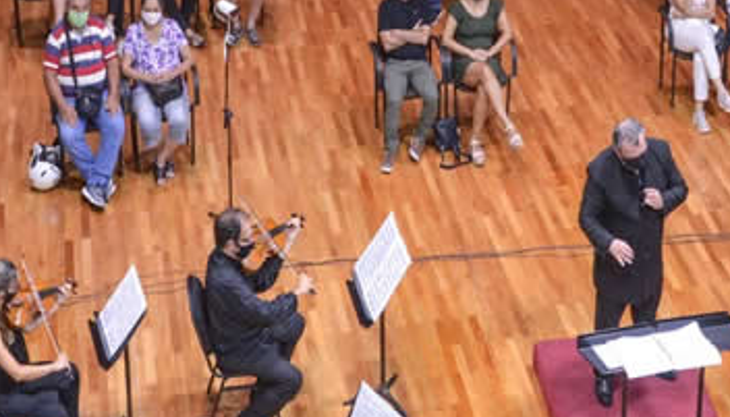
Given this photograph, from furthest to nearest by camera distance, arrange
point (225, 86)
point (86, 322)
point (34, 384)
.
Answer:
1. point (225, 86)
2. point (86, 322)
3. point (34, 384)

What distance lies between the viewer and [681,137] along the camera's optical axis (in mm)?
10021

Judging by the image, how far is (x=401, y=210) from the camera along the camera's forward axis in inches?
369

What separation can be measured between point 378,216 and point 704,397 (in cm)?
223

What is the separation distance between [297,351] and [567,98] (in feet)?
9.37

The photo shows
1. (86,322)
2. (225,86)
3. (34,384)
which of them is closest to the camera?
(34,384)

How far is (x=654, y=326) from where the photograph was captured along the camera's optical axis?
715cm

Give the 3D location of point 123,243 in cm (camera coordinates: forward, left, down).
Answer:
(911, 114, 16)

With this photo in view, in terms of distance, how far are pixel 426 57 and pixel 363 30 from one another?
1633 mm

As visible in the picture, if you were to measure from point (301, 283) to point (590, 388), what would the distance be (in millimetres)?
1261

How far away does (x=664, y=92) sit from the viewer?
34.4 ft

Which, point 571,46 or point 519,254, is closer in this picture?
point 519,254

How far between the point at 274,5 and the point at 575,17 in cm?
185

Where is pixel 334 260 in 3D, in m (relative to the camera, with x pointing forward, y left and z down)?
(8.94, 0.14, 0.24)

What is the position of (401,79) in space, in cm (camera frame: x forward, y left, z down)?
(975, -19, -66)

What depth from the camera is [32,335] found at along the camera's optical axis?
8.62 meters

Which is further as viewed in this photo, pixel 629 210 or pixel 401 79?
pixel 401 79

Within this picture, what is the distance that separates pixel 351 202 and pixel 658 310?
1762 mm

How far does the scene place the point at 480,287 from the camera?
8.69 m

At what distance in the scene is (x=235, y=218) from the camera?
7.21 metres

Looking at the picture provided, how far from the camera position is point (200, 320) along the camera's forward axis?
7.51 metres

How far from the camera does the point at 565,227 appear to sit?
919 cm

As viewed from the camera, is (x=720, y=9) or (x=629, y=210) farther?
(x=720, y=9)
